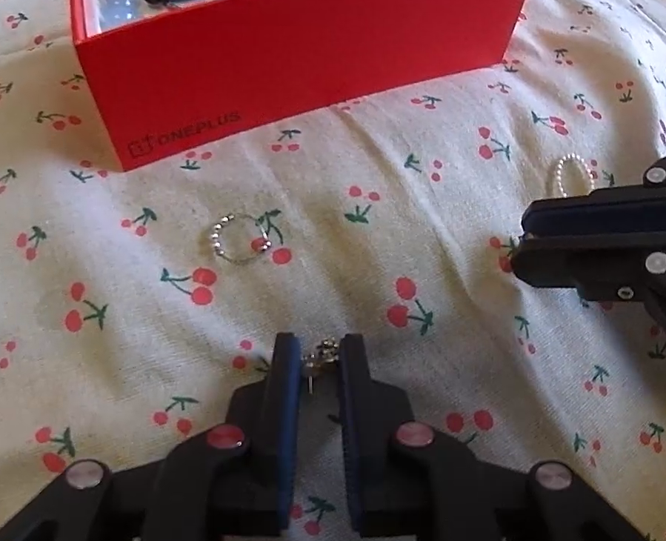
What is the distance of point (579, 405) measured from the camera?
0.397 feet

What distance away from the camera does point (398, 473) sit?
0.251ft

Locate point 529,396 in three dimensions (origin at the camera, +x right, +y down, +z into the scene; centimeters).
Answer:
(5.8, 3.8, 12.2)

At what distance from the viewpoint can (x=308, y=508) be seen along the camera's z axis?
105mm

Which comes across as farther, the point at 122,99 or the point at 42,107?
the point at 42,107

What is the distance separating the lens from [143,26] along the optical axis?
104 millimetres

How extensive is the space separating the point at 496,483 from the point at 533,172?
125mm

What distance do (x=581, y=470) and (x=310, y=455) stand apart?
3.10 inches

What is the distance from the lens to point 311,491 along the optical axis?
0.108 meters

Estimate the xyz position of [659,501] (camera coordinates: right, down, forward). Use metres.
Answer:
(0.105, 0.076, 0.104)

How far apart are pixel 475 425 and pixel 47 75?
211mm

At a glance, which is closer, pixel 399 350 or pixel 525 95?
pixel 399 350

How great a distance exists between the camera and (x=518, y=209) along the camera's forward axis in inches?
6.11

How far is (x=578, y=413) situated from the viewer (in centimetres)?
11.9

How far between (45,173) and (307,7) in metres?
0.104

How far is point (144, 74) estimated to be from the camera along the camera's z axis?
0.387ft

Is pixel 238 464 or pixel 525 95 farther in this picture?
pixel 525 95

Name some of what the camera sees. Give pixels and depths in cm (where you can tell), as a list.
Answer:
- red box (307, 65): 14.5 cm
- small silver earring (321, 358): 12.3 cm
- silver ring (241, 242)
- pearl ring (571, 175)
